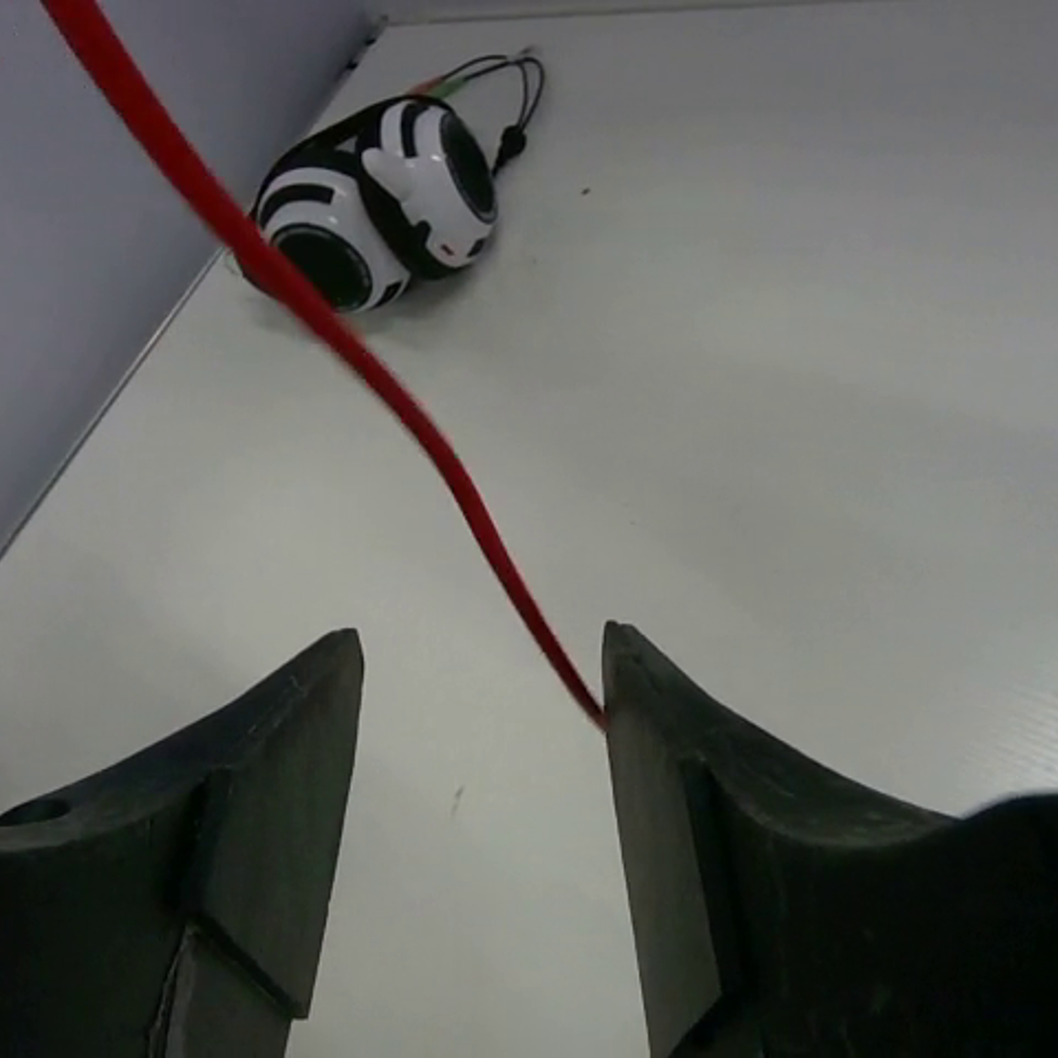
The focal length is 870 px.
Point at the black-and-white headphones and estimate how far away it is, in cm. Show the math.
Position in the image: (382, 203)
Edges: (361, 114), (438, 277)
Size in pixels = sqrt((438 - 361)^2 + (277 - 114)^2) = 180 px
Physical size ≈ 10.0 cm
Depth = focal length * physical size / size in pixels = 870 * 10.0 / 180 = 48.3 cm
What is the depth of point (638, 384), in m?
0.448
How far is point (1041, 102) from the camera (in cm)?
42.2
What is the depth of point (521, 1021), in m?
0.331
